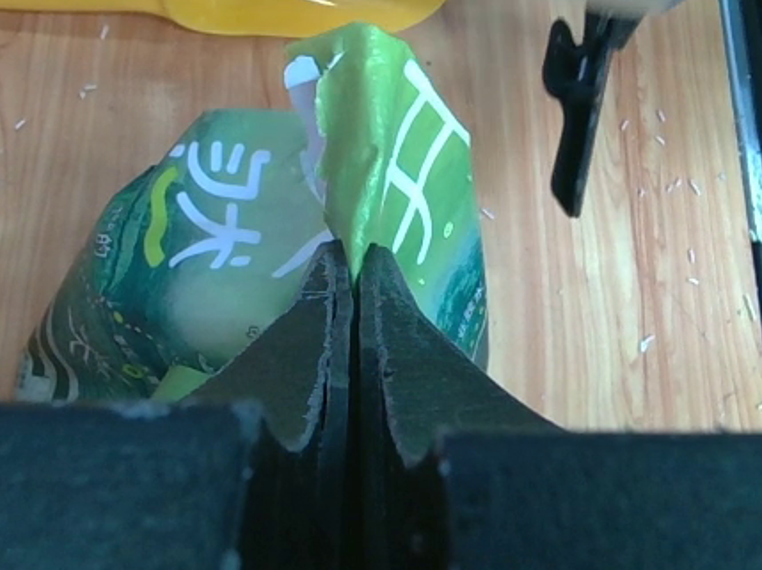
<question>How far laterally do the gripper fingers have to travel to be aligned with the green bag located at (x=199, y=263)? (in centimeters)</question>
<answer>Left 3.5 centimeters.</answer>
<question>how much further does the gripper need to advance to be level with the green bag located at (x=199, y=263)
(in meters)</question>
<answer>0.011 meters.</answer>
